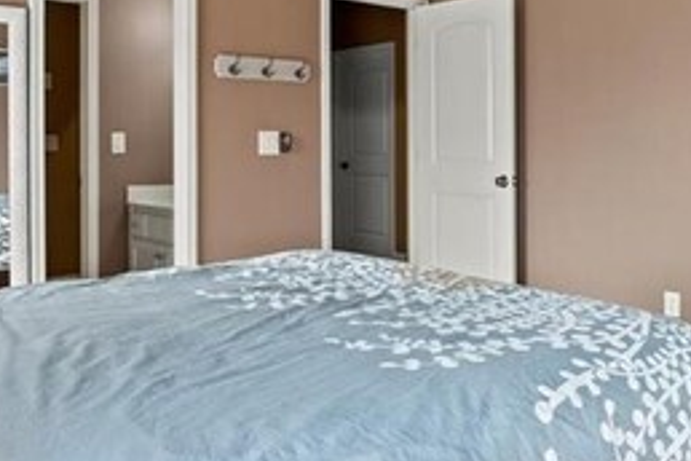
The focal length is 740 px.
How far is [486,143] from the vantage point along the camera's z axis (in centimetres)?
441

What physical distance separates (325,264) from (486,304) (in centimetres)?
67

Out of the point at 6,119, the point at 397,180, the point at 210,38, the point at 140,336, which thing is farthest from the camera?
the point at 397,180

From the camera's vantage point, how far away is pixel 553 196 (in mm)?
4311

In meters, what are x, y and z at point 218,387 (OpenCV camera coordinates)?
(-0.22, 0.26, 1.33)

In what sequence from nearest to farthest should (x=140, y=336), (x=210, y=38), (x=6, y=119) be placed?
(x=140, y=336) → (x=6, y=119) → (x=210, y=38)

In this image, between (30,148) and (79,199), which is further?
(79,199)

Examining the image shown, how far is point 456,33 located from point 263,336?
132 inches

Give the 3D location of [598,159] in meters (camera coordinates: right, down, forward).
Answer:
(1.41, -0.41, 4.06)

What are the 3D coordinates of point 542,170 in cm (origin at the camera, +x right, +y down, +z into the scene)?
(117, -37, 434)

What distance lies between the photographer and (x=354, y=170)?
687 cm

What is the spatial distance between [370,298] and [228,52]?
7.76 feet

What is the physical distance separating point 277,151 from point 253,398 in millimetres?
2989

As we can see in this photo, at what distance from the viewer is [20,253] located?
3.35 metres

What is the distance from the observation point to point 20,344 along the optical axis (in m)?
1.60

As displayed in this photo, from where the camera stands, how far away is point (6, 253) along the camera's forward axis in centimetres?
333

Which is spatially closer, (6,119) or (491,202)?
(6,119)

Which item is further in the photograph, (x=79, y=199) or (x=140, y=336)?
(x=79, y=199)

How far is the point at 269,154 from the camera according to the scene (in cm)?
414

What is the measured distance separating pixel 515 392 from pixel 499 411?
0.06 meters

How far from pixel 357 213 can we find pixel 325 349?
536cm

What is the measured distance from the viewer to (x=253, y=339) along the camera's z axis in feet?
5.33

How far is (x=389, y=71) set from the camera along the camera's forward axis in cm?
638
